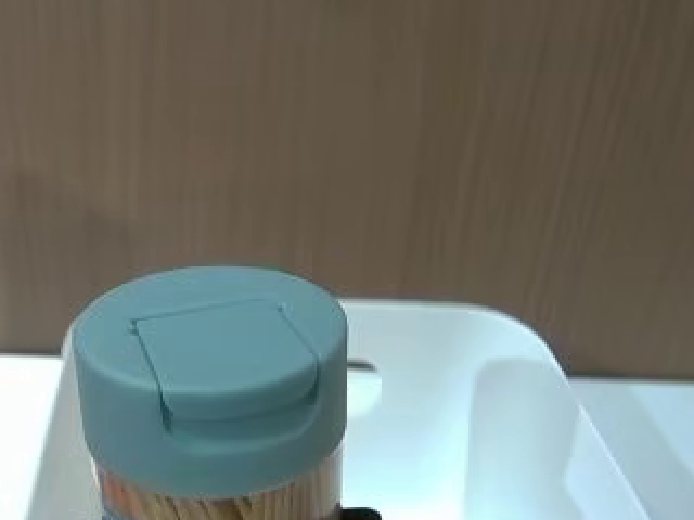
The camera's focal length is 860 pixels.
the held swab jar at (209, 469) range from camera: 0.126 m
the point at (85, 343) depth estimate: 0.132 m
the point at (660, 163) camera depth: 0.479 m
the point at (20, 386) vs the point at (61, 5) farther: the point at (20, 386)
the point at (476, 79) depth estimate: 0.442 m
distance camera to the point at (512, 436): 0.377 m
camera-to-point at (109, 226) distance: 0.462 m
